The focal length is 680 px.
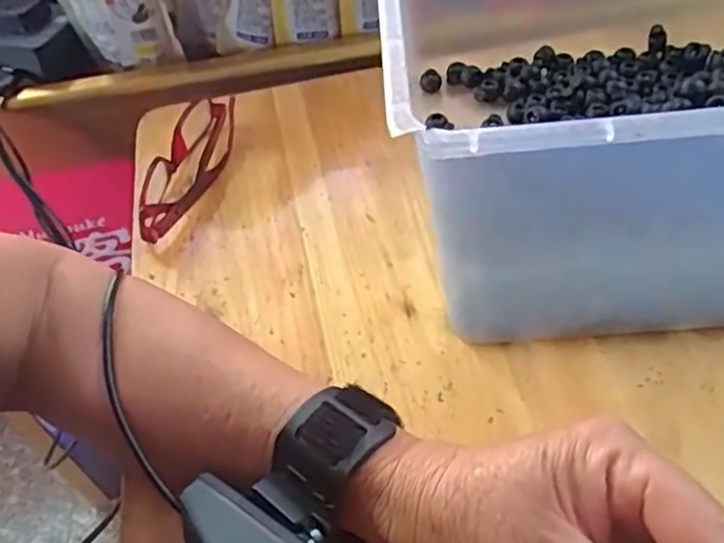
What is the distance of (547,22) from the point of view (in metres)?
0.565

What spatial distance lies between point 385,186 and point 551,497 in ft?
0.906

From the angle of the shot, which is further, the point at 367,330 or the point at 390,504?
the point at 367,330

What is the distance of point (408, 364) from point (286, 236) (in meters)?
0.122

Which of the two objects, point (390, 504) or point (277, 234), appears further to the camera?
point (277, 234)

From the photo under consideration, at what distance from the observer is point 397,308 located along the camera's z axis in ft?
1.211

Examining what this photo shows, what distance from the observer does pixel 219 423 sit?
0.888 ft

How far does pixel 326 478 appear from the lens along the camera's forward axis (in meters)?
0.242

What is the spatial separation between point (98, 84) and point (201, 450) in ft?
1.291

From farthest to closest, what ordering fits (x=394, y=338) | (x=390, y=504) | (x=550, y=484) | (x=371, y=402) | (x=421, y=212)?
(x=421, y=212)
(x=394, y=338)
(x=371, y=402)
(x=390, y=504)
(x=550, y=484)

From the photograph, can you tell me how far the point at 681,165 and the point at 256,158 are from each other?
297 mm

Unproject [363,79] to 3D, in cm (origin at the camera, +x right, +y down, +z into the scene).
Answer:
(0.1, -14.4, 52.1)

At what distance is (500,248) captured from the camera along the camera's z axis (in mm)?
289

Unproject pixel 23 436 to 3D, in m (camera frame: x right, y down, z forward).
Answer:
(-0.576, 0.282, 1.158)

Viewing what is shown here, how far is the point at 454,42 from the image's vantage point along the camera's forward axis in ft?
1.865

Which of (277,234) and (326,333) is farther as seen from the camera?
(277,234)

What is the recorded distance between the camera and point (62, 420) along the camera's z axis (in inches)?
12.42

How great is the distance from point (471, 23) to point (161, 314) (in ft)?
1.239

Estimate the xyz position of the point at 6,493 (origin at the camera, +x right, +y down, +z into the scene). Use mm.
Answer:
(-583, 364, 1111)

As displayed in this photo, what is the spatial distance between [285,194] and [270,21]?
0.193m

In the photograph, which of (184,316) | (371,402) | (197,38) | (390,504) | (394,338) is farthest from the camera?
(197,38)

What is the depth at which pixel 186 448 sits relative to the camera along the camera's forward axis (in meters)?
0.275

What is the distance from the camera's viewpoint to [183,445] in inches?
10.85
